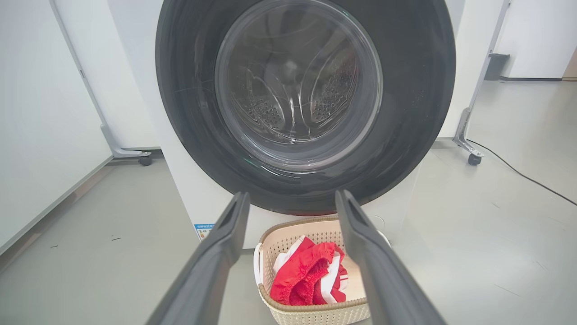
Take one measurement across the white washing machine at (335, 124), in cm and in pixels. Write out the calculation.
Real size ≈ 51.7 cm
Endpoints: (154, 124), (441, 124)
Size in pixels = 441 - 154 = 287 px
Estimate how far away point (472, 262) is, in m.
0.591
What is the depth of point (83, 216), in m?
0.820
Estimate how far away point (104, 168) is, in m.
1.120
